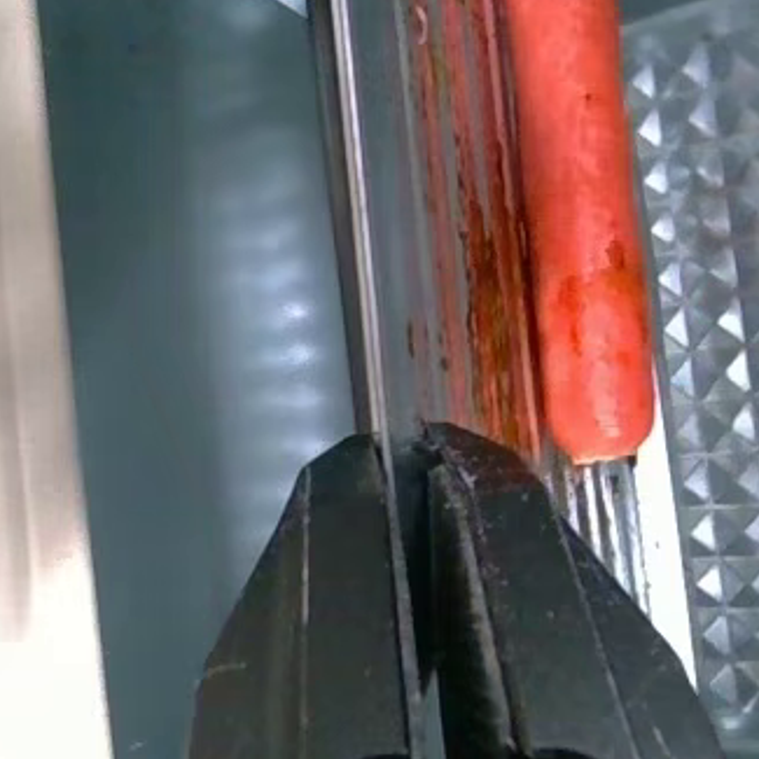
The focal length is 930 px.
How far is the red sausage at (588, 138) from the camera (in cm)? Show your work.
True size ≈ 1.5 cm
Opposite edges: (520, 146), (626, 134)
Size in the image = sqrt((626 - 520)^2 + (146 - 134)^2) = 107 px
Distance = focal length * true size / size in the image = 930 * 1.5 / 107 = 13.0 cm
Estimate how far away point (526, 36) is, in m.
0.14
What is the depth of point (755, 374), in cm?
27.5
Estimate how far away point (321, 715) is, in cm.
6.1
